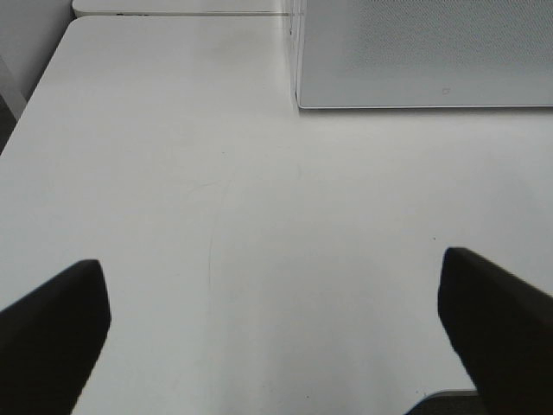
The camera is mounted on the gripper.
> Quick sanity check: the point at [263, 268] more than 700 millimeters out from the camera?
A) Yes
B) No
B
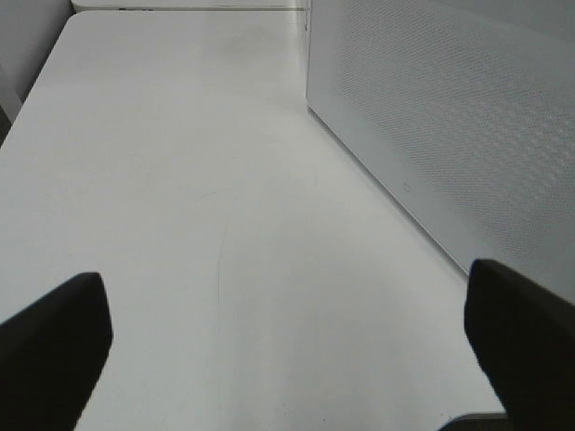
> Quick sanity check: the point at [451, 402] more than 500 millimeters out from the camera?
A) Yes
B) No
B
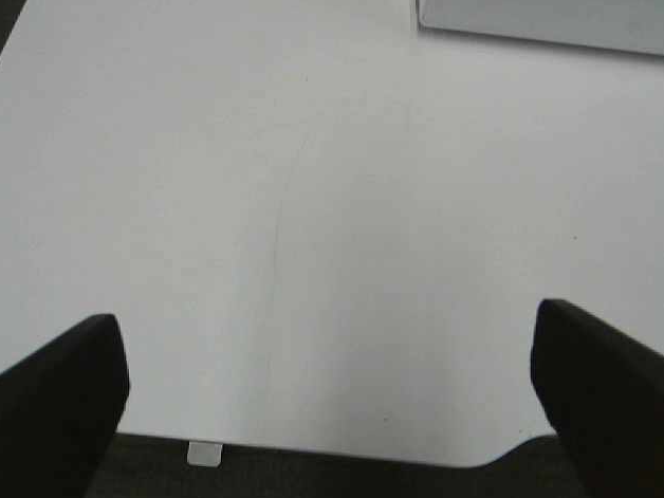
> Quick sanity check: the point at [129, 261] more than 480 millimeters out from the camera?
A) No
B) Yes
A
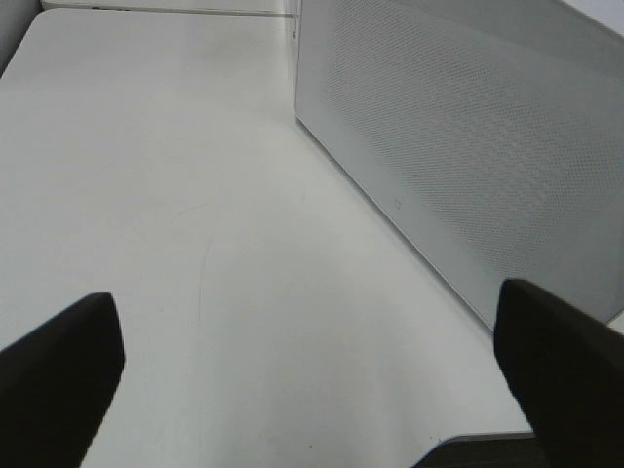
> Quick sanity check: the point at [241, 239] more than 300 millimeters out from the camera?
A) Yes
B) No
A
